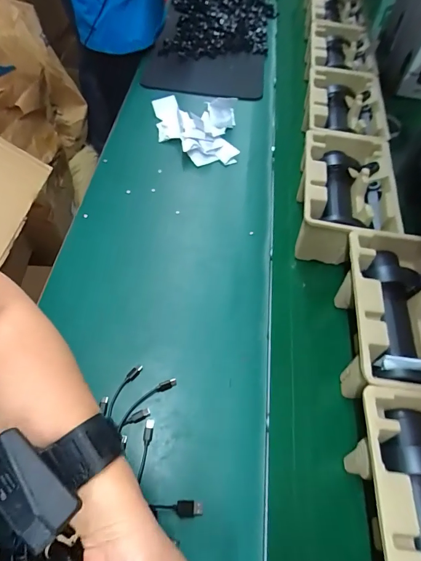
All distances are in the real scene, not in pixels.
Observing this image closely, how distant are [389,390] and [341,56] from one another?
84.0cm

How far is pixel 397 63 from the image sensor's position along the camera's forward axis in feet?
2.93

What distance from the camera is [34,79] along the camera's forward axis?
106.6 cm

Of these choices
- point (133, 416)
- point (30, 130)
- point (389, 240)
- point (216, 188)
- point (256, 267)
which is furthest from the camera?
point (30, 130)

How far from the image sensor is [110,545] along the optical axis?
231 millimetres

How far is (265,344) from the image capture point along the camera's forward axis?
0.53 meters

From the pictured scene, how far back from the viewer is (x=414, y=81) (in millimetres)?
879

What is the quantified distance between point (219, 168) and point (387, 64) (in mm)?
565

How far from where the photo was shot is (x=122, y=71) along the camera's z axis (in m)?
1.23

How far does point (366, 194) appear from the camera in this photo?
0.59 m

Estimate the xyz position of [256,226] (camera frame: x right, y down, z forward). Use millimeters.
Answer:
(84, -98, 648)

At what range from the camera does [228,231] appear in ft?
2.12

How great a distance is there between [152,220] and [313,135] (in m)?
0.33

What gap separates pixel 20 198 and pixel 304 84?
0.78 m

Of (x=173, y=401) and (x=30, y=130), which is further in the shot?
(x=30, y=130)

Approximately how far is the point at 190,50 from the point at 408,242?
0.82 metres

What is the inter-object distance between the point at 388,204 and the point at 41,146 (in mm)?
979

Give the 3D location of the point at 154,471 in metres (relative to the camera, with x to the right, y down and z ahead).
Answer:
(-0.067, 0.229, 0.427)

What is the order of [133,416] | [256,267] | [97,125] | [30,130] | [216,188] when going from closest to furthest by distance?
[133,416] → [256,267] → [216,188] → [30,130] → [97,125]

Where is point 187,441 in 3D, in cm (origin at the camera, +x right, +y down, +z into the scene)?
(-2.9, 20.2, 44.5)

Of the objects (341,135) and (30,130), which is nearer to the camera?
(341,135)

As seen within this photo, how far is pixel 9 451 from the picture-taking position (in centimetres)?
22.3

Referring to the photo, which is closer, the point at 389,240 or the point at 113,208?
the point at 389,240
